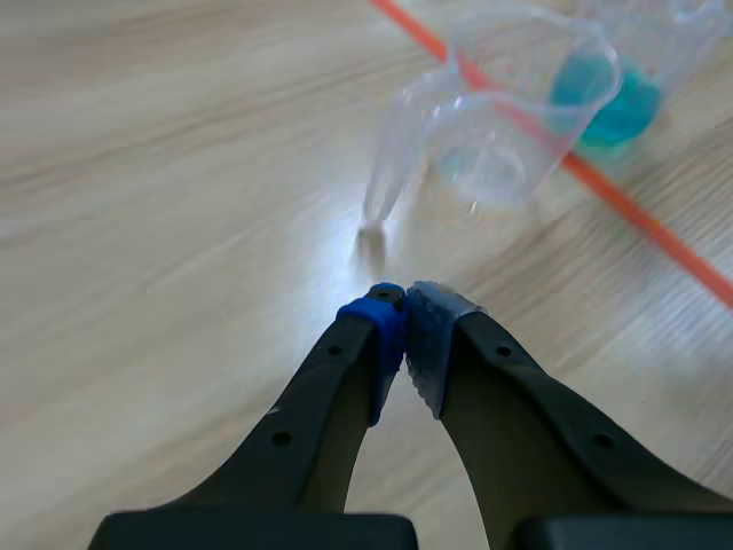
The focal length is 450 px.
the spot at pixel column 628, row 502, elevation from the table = 15.5 cm
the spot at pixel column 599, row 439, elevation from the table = 14.6 cm
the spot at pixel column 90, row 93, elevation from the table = 0.0 cm
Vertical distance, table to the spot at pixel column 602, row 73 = 5.9 cm
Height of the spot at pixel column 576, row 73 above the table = 4.7 cm
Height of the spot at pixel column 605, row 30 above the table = 5.5 cm
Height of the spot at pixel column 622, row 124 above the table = 2.8 cm
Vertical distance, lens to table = 21.0 cm
